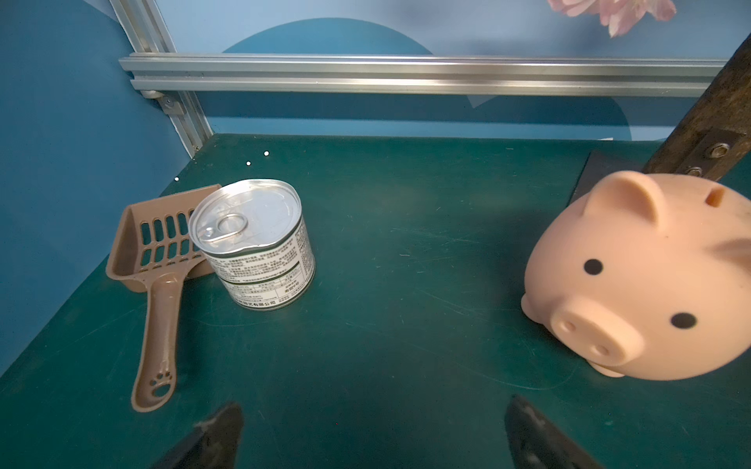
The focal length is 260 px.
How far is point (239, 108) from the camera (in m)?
0.380
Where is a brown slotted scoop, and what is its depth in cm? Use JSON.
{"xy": [155, 256], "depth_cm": 23.4}
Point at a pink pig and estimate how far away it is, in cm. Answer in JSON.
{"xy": [637, 276], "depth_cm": 11.7}
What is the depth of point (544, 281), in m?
0.151
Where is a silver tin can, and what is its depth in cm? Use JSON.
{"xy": [246, 225], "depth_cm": 17.1}
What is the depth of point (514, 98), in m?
0.364
